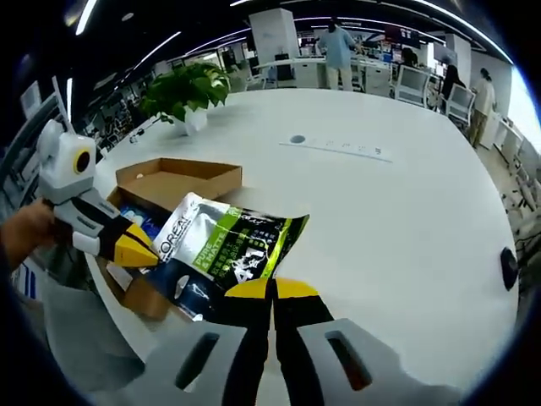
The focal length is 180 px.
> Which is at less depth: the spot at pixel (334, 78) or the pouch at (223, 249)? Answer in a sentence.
Of the spot at pixel (334, 78) and the pouch at (223, 249), the camera is closer to the pouch at (223, 249).
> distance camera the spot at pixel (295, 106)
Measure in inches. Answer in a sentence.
The camera sees the spot at pixel (295, 106) at a depth of 24.9 in.
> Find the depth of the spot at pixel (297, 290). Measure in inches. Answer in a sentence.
The z-distance from the camera to the spot at pixel (297, 290) is 3.4 in.
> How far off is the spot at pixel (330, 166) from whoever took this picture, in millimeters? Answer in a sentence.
The distance from the camera to the spot at pixel (330, 166) is 357 mm.
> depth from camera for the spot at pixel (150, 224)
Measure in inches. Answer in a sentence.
The distance from the camera to the spot at pixel (150, 224) is 10.9 in.
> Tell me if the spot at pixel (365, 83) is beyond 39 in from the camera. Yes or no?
Yes.
